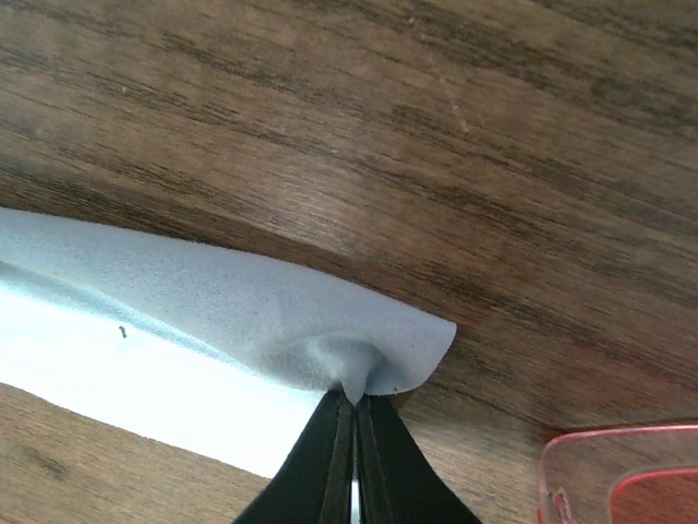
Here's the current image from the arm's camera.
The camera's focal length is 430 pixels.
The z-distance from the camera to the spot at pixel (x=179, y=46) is 0.071 m.
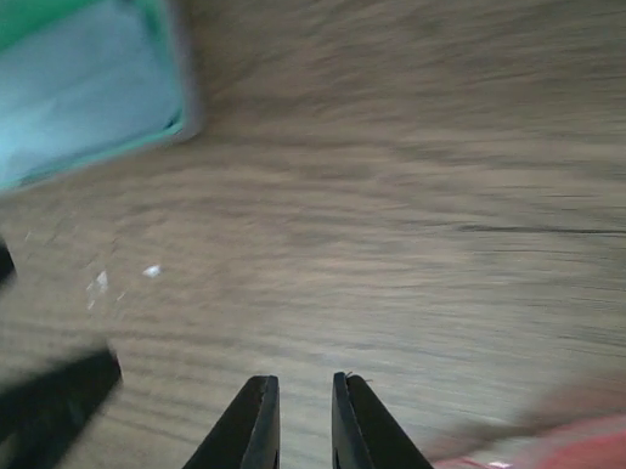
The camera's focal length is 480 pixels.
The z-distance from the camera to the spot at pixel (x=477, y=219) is 0.182 m.
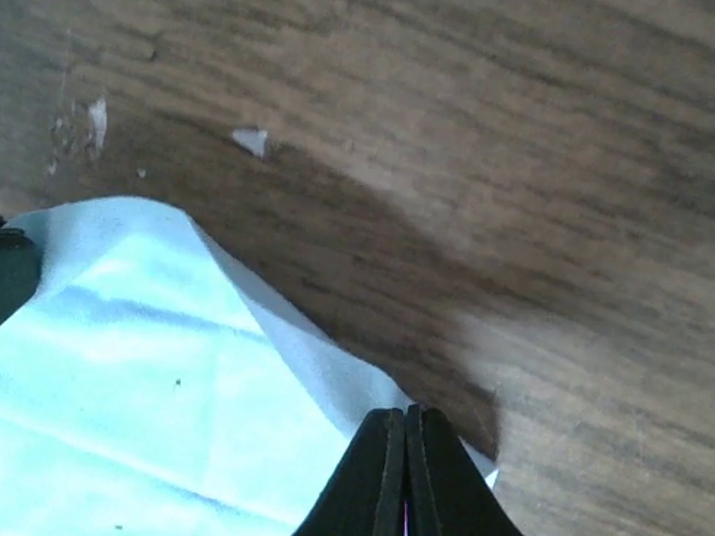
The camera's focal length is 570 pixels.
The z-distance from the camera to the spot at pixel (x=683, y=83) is 0.095 m.
